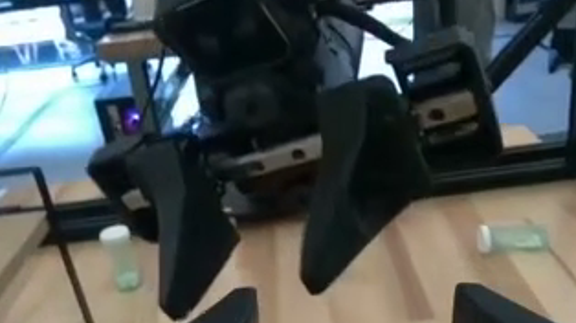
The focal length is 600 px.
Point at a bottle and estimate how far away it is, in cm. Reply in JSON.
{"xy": [129, 274], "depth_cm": 58.9}
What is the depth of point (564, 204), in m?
0.647
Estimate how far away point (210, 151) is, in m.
0.275
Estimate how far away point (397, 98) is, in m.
0.226
